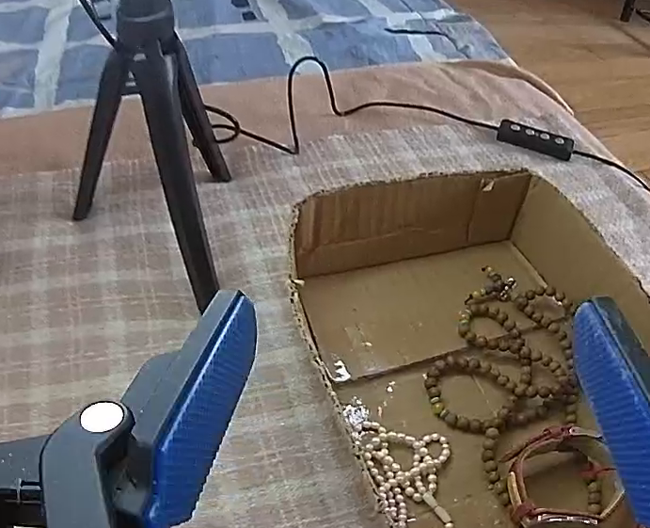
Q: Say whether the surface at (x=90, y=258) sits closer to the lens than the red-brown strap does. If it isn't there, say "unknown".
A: no
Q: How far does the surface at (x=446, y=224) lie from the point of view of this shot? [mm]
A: 367 millimeters
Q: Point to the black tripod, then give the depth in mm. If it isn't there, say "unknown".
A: (x=150, y=87), 287 millimeters
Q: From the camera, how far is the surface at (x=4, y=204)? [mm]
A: 390 millimeters
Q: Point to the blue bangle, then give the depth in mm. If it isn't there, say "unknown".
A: unknown
